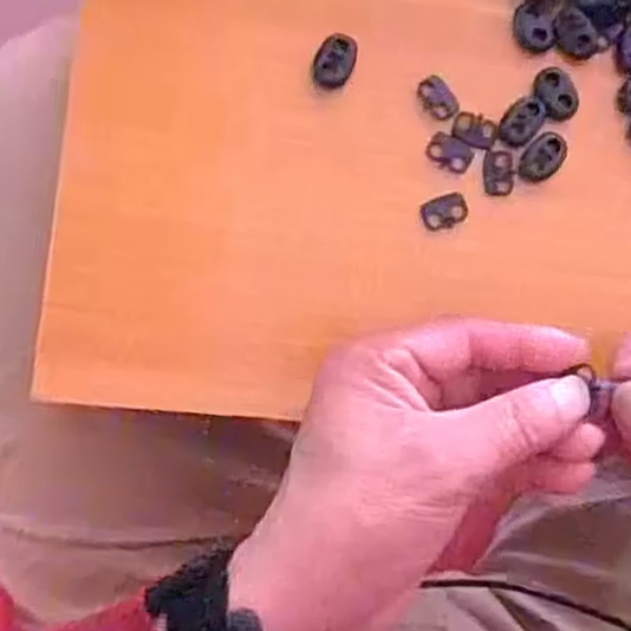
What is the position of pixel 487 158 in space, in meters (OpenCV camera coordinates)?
(0.071, -0.064, 0.330)

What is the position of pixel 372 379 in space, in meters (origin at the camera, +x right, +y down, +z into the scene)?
(0.020, 0.021, 0.270)

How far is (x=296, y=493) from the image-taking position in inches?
10.34

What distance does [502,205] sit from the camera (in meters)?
0.33

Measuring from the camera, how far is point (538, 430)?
26.0 centimetres

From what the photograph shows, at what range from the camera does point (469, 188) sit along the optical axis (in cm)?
33.0

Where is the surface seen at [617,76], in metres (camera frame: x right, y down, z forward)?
(0.126, -0.100, 0.329)

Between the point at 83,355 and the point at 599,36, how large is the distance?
24.3cm

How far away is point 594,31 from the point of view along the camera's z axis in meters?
0.33

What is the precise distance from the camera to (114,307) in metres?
0.34

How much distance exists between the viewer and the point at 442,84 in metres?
0.33

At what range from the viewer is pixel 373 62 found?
1.108ft

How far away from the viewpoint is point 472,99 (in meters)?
0.33

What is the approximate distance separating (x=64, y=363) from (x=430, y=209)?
0.15m

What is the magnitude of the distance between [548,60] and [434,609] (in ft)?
0.87

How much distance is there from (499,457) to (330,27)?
0.624ft
